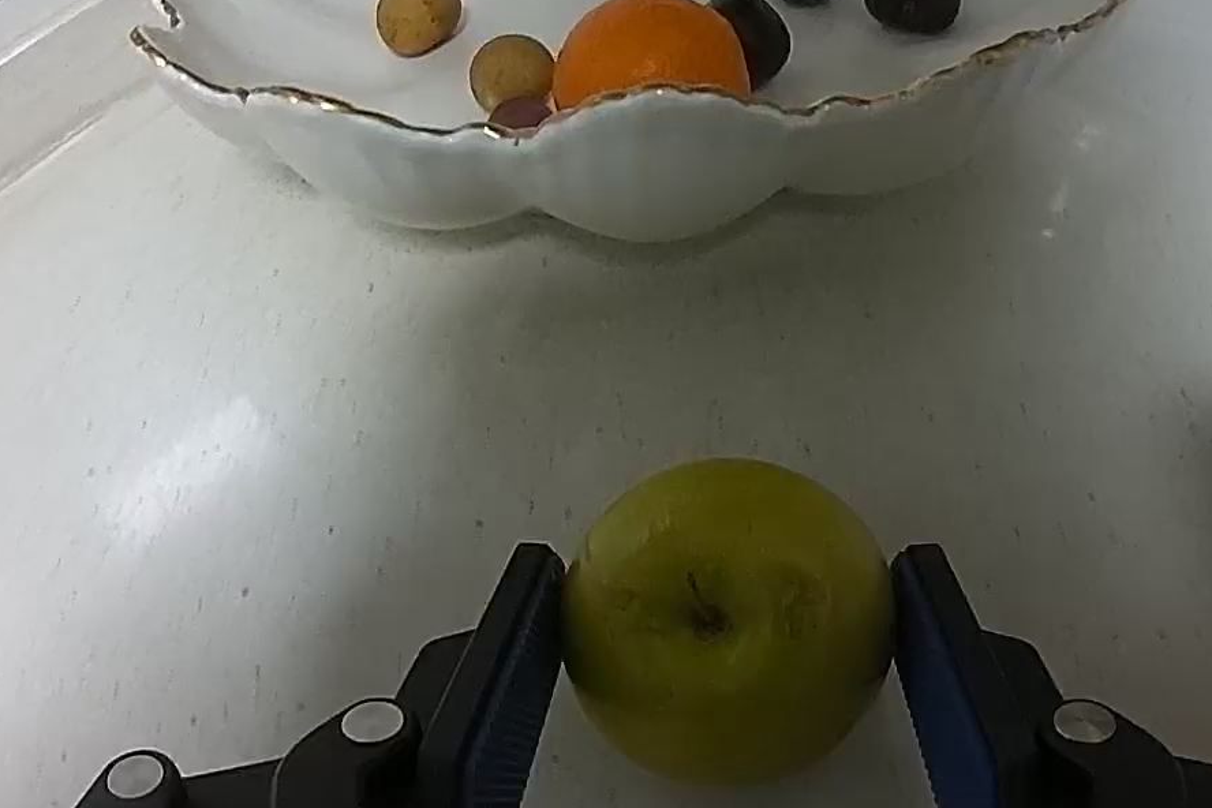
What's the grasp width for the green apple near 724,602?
I'd say 4.4 cm.

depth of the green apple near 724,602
The green apple near 724,602 sits about 10.2 cm away.

